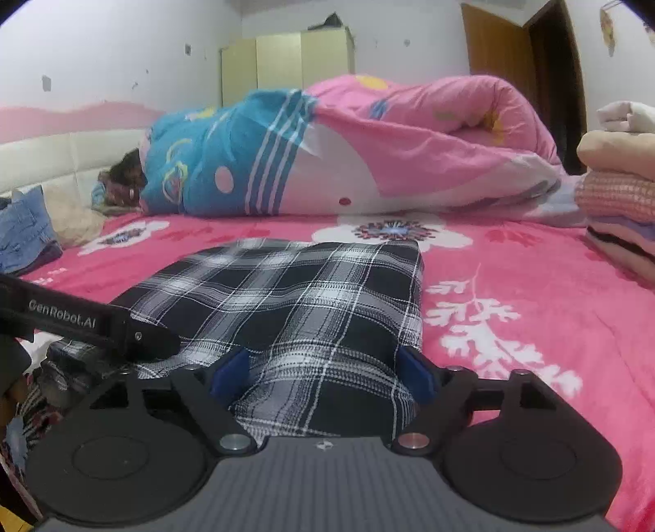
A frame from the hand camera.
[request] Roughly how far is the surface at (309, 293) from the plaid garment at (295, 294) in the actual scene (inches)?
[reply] 0.4 inches
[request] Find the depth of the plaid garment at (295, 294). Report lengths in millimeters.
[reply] 190 millimeters
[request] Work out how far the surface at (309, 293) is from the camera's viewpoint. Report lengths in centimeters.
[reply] 18.6 centimeters
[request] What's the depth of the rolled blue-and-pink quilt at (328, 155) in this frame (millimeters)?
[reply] 506 millimeters
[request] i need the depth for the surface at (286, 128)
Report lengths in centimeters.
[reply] 51.9 centimeters
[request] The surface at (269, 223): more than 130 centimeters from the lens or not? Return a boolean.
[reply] false
